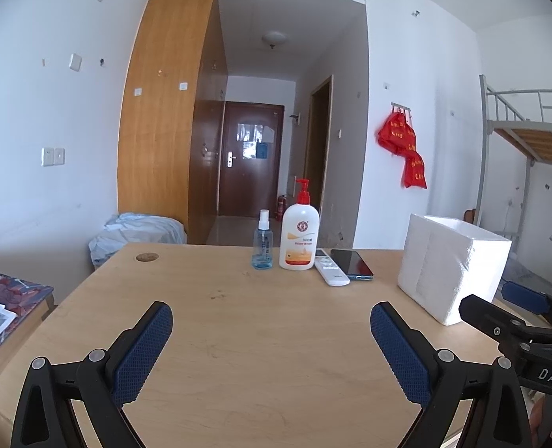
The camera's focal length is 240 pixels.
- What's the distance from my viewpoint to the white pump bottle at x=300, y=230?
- about 0.510m
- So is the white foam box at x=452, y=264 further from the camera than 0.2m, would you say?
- yes
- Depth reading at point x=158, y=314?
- about 0.091m
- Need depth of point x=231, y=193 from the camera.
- about 4.184m
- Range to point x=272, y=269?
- about 0.533m
